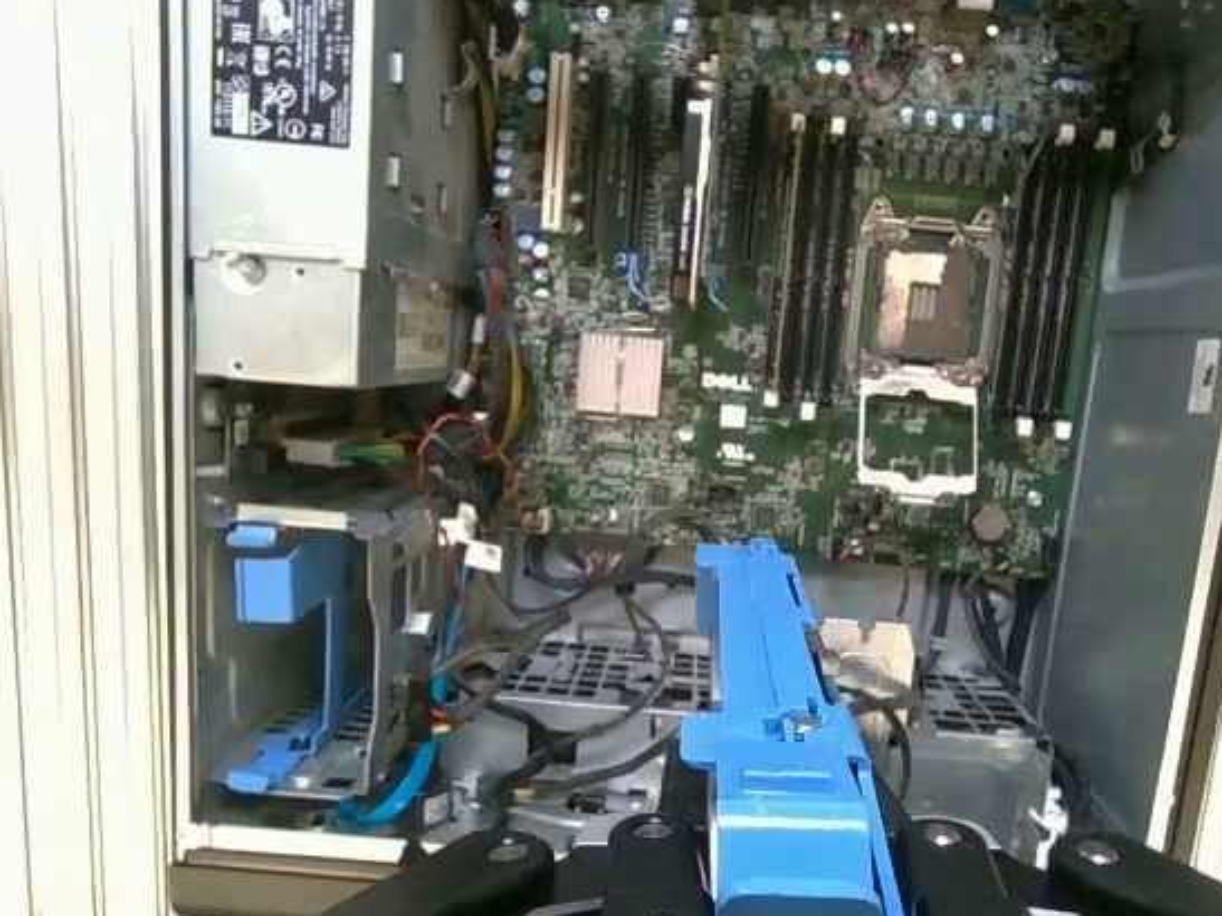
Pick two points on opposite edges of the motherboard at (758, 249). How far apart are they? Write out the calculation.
Physical span: about 31.5 cm
Edges: (510, 226), (1095, 281)
Apparent span = sqrt((1095 - 510)^2 + (281 - 226)^2) = 588 px
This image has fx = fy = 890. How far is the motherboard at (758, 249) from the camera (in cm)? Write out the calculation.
Depth = focal length * physical span / apparent span = 890 * 31.5 / 588 = 47.7 cm
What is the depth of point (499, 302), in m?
0.41
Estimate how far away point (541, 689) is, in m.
0.44
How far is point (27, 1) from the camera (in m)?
0.48
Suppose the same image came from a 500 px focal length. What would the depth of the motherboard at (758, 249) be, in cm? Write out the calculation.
Depth = focal length * physical span / apparent span = 500 * 31.5 / 588 = 26.8 cm
